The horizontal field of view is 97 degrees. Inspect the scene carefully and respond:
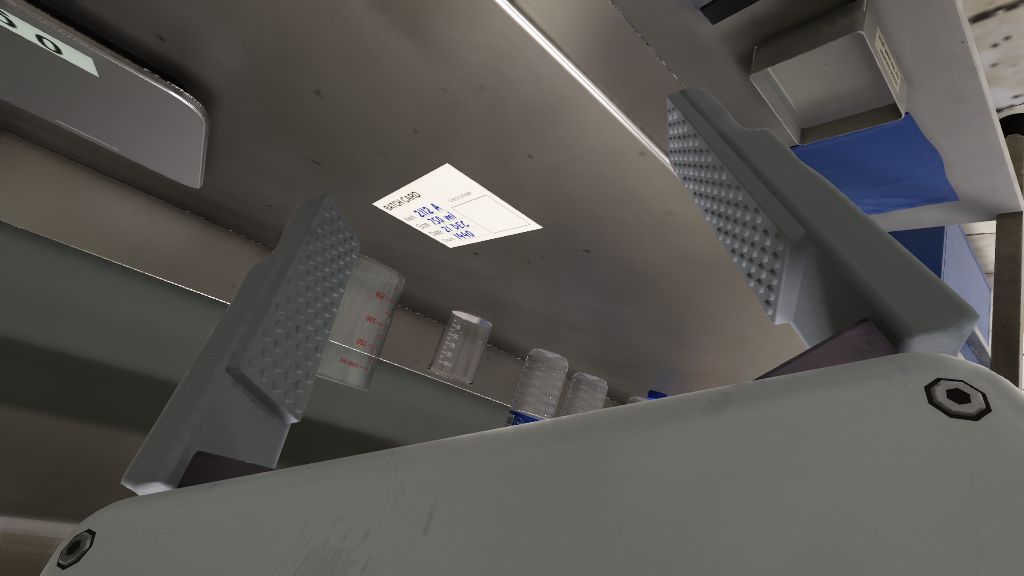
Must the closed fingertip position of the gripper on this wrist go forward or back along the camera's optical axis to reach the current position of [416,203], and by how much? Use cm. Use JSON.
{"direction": "forward", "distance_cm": 18.4}

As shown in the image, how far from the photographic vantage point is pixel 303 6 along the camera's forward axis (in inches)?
6.92

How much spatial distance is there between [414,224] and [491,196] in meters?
0.116

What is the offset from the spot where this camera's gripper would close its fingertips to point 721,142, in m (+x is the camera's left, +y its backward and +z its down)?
(-0.052, 0.040, 0.002)

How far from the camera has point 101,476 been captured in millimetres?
587

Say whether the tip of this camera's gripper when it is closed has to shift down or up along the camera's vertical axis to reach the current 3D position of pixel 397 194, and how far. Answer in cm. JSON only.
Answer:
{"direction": "up", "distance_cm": 3.2}

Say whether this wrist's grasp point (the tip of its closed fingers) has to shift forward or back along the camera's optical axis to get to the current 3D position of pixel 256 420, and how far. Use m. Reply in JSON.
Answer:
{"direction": "back", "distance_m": 0.045}

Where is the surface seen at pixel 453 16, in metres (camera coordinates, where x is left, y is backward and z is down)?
(0.020, -0.156, -0.094)

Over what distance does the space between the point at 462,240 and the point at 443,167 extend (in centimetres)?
11.2

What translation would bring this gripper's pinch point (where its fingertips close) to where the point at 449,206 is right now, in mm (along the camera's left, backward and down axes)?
(39, -170, -22)

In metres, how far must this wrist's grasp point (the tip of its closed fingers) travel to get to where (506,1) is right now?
0.057

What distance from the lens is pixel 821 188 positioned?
81 millimetres

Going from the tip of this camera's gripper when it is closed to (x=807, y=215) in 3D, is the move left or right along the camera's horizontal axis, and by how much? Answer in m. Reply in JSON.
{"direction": "right", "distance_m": 0.055}

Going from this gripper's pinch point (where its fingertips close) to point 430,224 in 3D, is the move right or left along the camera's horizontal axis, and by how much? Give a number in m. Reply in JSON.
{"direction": "left", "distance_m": 0.060}

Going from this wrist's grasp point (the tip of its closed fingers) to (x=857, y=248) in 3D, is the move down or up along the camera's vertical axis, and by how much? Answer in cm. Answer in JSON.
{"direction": "down", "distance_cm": 2.9}

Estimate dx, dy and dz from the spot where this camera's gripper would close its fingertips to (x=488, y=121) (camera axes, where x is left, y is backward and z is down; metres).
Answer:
(0.006, -0.065, -0.041)

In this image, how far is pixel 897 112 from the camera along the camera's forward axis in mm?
796

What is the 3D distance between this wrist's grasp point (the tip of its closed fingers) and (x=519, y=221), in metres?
0.155

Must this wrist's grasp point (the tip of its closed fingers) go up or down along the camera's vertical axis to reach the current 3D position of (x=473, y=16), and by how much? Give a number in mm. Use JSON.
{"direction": "up", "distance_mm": 58}

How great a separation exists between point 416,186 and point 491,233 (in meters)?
0.065
